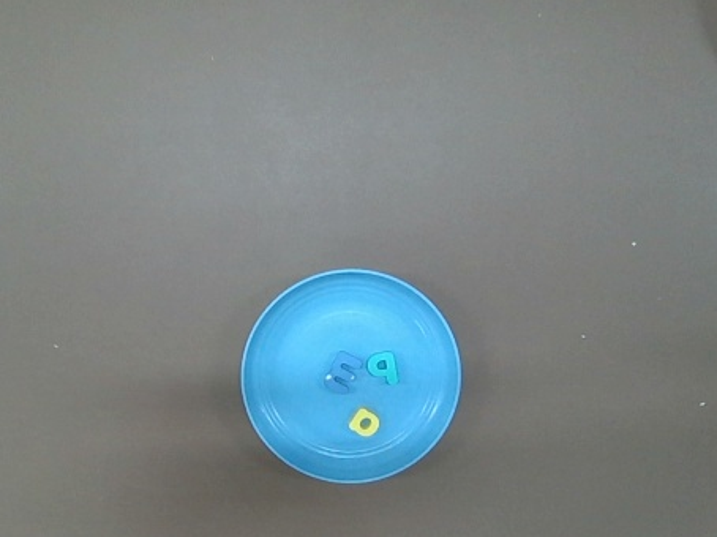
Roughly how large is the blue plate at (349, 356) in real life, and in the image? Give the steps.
Real size: about 19.6 cm
Opposite edges: (242, 376), (460, 376)
Size in the image = 460 - 242 = 218 px
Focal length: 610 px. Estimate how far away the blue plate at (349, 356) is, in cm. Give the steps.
Distance = focal length * real size / size in the image = 610 * 19.6 / 218 = 54.8 cm
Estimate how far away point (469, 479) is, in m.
0.585
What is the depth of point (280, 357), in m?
0.568
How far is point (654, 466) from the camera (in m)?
0.575
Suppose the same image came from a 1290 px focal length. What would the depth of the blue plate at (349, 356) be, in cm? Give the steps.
Distance = focal length * real size / size in the image = 1290 * 19.6 / 218 = 116.0 cm
